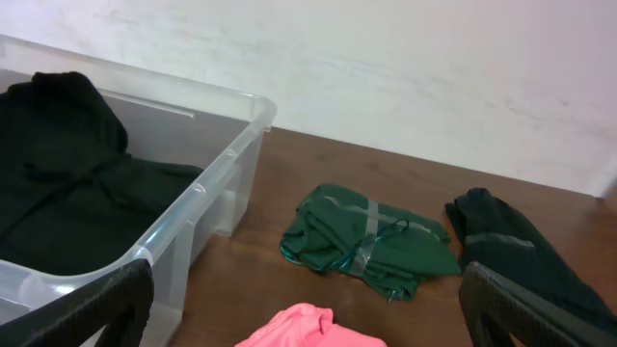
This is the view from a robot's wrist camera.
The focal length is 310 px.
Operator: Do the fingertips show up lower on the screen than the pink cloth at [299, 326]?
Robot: No.
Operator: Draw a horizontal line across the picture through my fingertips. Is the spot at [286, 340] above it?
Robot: No.
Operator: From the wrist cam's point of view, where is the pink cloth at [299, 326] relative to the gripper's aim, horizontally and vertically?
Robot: Left 0.2 inches, down 5.1 inches.
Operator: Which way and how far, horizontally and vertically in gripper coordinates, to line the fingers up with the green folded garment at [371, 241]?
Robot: Right 2.6 inches, down 4.8 inches.
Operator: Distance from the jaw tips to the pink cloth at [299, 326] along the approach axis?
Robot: 3.6 inches.
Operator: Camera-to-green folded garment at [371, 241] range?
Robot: 12.3 inches.
